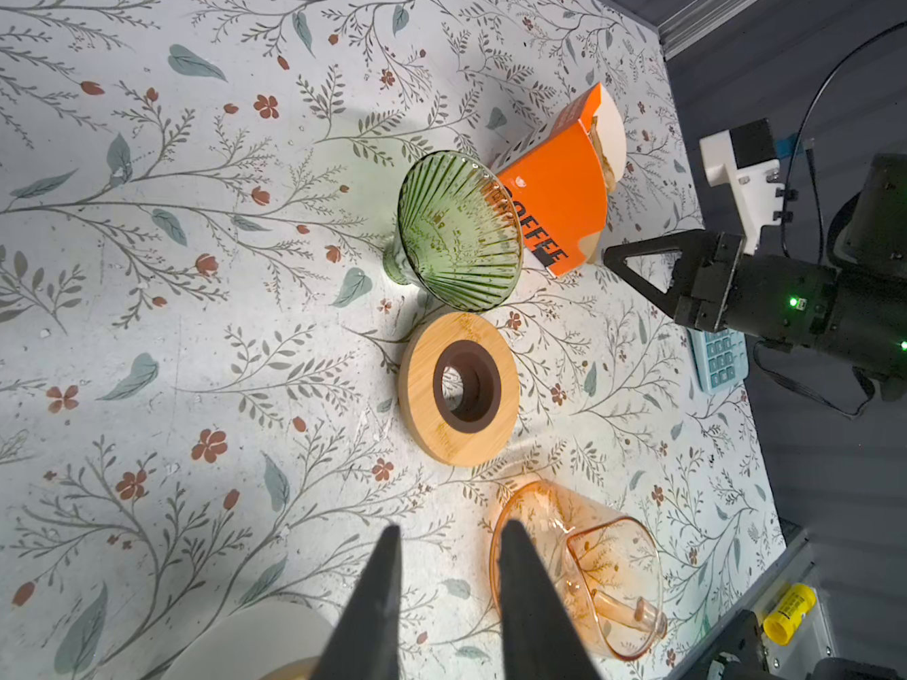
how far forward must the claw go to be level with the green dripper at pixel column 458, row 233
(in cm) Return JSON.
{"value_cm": 25.1}
